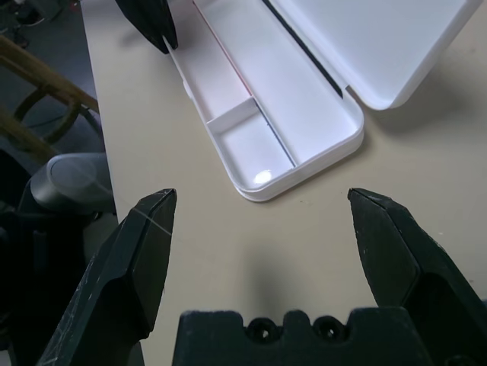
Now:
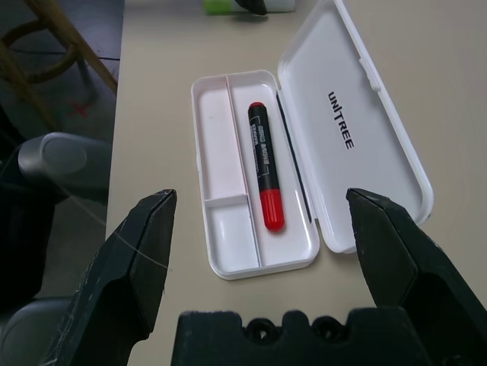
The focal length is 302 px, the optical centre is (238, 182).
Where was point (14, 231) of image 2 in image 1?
[41, 256]
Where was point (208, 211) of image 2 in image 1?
[217, 137]
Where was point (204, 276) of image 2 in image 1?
[233, 205]
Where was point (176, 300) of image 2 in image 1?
[209, 243]
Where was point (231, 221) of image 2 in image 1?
[247, 137]
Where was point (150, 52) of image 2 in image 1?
[108, 20]
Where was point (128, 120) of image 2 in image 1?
[104, 86]
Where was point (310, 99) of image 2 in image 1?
out of view
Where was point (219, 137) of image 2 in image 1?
[203, 59]
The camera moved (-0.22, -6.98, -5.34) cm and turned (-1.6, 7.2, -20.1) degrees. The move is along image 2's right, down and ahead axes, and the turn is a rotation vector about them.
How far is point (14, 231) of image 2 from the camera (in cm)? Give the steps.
Same point in image 1: (41, 256)
Lens distortion: small
Without the rotation = (41, 256) rotated by (1.6, -7.2, 20.1) degrees = (-31, 168)
Disparity in y = 168 - 231 = -63 px
Pixels from centre = 168 - 182 = -14 px
Depth = (focal length * move down - pixels from centre * move ahead) / disparity = (302 * (-6.98) - (-14) * (-5.34)) / (-63) = (-2107.96 - 74.76) / (-63) = -2182.72 / (-63) = 34.6 cm
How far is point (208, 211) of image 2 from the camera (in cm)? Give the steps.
Same point in image 1: (217, 137)
Lens distortion: small
Without the rotation = (217, 137) rotated by (1.6, -7.2, 20.1) degrees = (198, 117)
Disparity in y = 117 - 211 = -94 px
Pixels from centre = 117 - 182 = -65 px
Depth = (focal length * move down - pixels from centre * move ahead) / disparity = (302 * (-6.98) - (-65) * (-5.34)) / (-94) = (-2107.96 - 347.1) / (-94) = -2455.06 / (-94) = 26.1 cm
